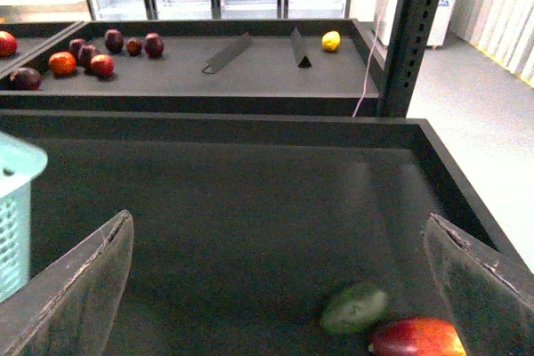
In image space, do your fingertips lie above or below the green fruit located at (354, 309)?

Above

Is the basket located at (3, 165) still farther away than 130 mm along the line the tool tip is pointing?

Yes

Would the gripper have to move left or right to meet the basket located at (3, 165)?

Left

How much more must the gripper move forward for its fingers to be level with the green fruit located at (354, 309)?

Around 213 mm

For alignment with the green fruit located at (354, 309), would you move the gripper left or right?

Right

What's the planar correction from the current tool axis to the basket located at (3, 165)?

Left by 266 mm and down by 131 mm

